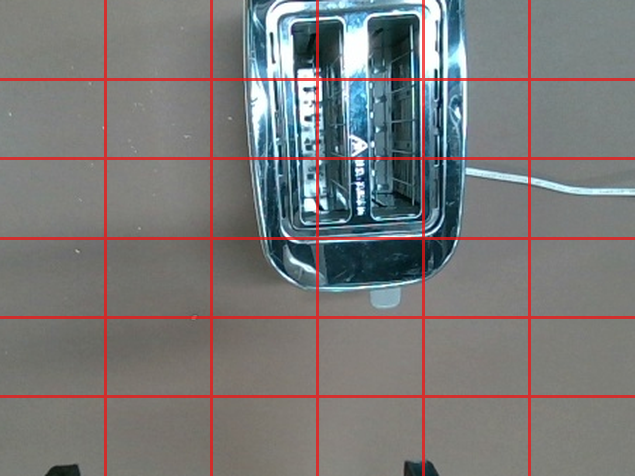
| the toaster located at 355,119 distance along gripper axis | 234 millimeters |
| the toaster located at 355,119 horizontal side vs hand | right |
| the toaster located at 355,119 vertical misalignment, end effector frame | 142 millimeters up |
